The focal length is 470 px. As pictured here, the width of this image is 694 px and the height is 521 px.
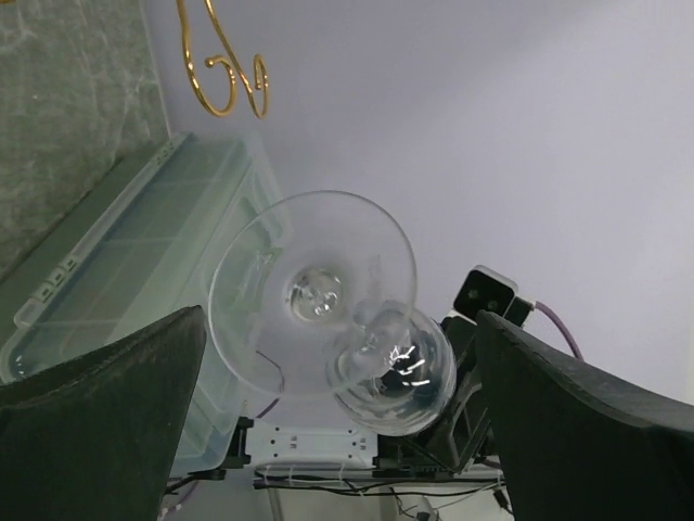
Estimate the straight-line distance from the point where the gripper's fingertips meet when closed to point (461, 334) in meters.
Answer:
0.224

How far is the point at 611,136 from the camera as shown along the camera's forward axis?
75.3 cm

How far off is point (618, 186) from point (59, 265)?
808 millimetres

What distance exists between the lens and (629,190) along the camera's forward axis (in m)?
0.772

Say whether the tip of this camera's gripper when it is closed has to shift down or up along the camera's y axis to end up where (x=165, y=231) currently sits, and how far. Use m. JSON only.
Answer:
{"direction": "up", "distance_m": 0.048}

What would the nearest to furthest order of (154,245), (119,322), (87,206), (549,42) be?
(119,322)
(154,245)
(87,206)
(549,42)

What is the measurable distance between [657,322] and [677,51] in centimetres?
45.0

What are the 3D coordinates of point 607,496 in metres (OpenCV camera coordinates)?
(0.040, 0.036, 0.069)

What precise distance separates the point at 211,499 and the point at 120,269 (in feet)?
1.785

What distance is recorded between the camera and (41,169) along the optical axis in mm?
558

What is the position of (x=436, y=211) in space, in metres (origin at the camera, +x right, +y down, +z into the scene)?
(0.159, -0.087, 0.826)

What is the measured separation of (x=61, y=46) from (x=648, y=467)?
0.747 metres

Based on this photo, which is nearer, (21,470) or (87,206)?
(21,470)

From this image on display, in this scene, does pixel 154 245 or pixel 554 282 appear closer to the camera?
pixel 154 245

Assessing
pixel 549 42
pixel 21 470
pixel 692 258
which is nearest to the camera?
pixel 21 470

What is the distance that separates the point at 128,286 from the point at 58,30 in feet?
1.328

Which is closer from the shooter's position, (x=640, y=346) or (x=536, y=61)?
(x=536, y=61)

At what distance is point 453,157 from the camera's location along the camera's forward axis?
80.0cm

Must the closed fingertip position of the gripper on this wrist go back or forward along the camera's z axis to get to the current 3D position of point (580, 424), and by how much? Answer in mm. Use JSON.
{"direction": "back", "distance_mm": 71}

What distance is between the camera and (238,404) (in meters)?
0.494

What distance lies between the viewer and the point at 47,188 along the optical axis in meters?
0.561

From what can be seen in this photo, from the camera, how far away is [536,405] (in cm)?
9.8

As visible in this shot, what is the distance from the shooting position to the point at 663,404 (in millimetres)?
77

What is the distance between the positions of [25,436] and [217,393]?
16.50 inches

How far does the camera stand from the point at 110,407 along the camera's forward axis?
94mm

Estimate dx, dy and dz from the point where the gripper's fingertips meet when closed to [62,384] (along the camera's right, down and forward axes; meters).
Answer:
(-0.049, 0.004, -0.064)

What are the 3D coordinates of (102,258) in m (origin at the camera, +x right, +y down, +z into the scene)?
(-0.237, -0.002, 0.457)
